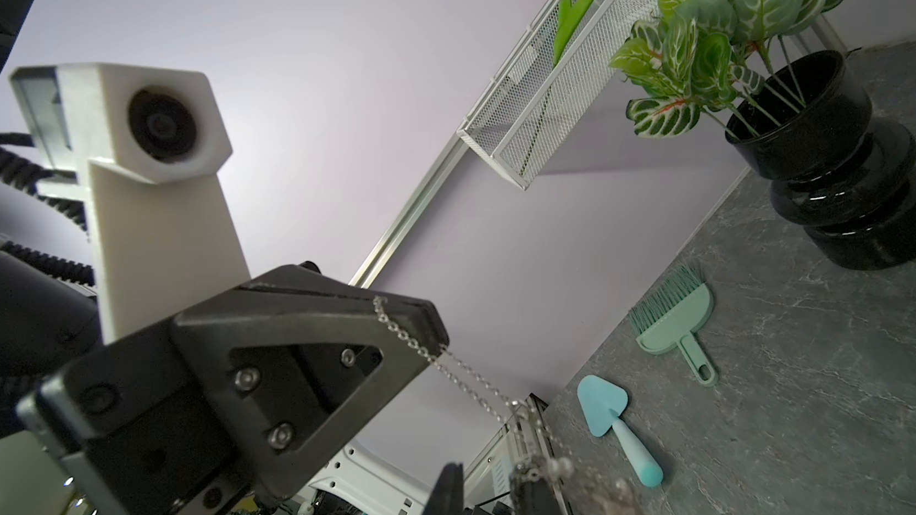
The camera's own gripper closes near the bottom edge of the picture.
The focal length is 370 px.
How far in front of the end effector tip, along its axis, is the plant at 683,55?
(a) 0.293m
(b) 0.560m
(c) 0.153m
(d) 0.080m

a

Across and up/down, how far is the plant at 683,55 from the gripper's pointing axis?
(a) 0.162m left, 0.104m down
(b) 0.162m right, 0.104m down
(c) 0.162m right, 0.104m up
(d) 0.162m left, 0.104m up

c

